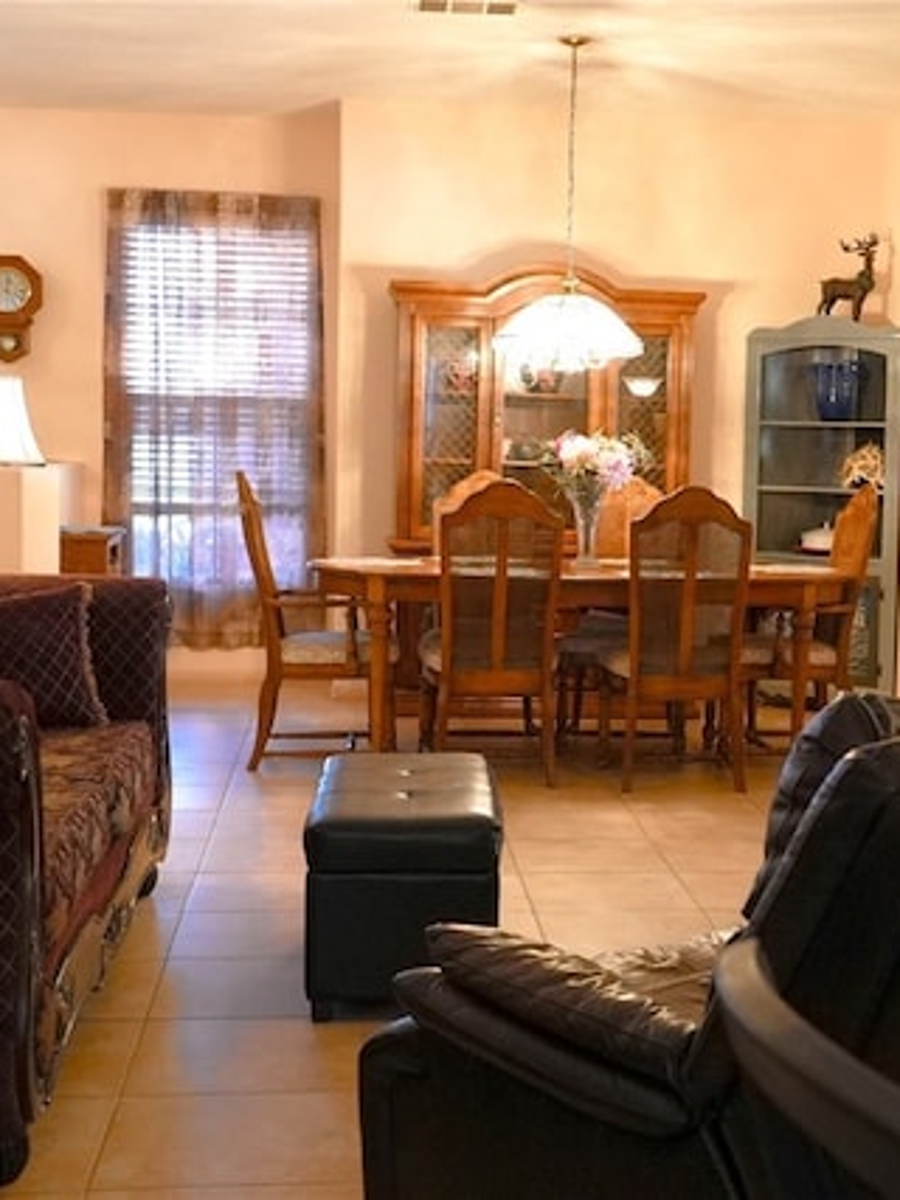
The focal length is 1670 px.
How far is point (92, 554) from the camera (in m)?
7.363
